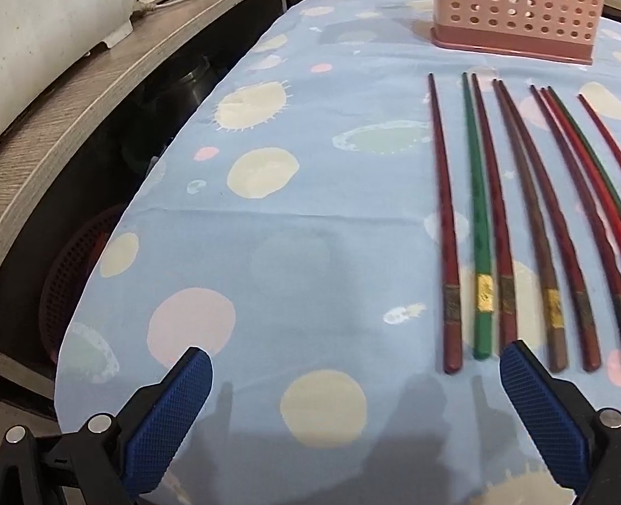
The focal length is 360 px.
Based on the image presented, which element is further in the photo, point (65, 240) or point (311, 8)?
point (65, 240)

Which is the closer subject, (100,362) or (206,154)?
(100,362)

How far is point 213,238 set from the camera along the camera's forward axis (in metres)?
0.199

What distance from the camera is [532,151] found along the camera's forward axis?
19.1cm

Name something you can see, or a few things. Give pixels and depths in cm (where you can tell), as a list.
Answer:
- blue dotted tablecloth (294, 192): 20.7 cm
- white dish rack (1, 59)
- wooden shelf (82, 111): 21.5 cm

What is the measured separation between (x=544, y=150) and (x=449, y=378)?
0.167 metres

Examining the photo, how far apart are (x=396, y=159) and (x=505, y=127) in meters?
0.088

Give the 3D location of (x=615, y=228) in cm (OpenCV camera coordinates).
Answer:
(17.4, -1.3, 14.7)

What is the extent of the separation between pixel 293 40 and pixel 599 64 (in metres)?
0.354

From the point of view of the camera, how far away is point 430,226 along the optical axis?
0.176 meters

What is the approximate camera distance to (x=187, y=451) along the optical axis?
0.133 metres

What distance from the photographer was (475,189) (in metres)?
0.183

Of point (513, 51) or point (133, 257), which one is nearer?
point (133, 257)

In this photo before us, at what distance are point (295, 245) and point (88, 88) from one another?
0.245 metres

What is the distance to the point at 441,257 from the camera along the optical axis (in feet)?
0.541

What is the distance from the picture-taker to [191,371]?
101 mm

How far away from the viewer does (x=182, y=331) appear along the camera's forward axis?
169 mm

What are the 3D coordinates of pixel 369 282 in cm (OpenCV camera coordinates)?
(2.8, 1.4, 16.5)
